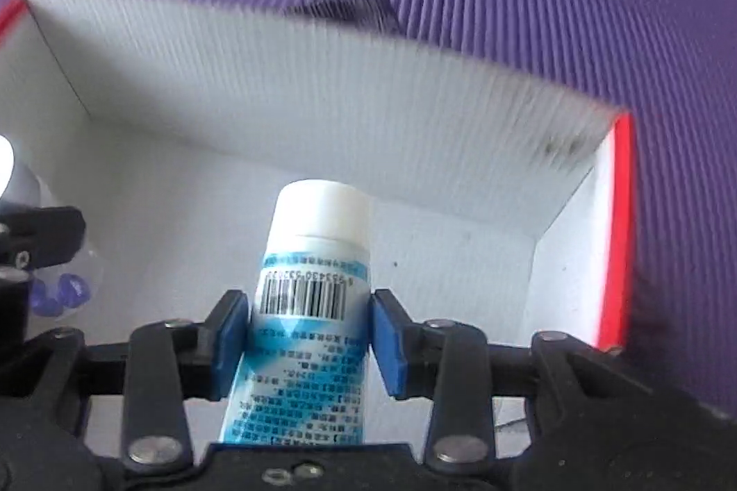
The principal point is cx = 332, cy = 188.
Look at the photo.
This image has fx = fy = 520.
Q1. What would the coordinates of the barcode be in the camera's reference frame (x right, y down, z forward), in inches?
A1. (-0.2, 1.2, 5.2)

